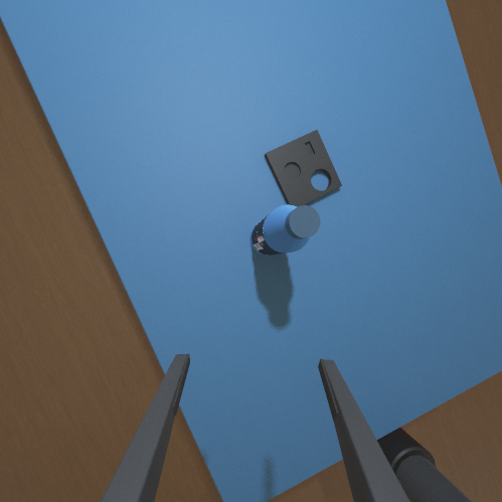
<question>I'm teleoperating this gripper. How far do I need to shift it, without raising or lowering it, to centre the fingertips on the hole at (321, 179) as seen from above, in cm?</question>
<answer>23.3</answer>
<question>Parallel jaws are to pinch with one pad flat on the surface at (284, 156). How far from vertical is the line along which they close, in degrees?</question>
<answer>0</answer>
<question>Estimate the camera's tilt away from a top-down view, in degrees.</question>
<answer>10</answer>
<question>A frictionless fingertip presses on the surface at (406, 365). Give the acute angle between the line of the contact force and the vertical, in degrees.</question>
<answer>0</answer>
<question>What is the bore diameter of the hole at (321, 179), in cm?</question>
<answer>3.4</answer>
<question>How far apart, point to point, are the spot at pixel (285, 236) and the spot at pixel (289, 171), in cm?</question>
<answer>17.5</answer>
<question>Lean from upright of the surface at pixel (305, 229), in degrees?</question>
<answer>90</answer>
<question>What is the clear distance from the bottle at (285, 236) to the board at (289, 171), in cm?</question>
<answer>3.0</answer>
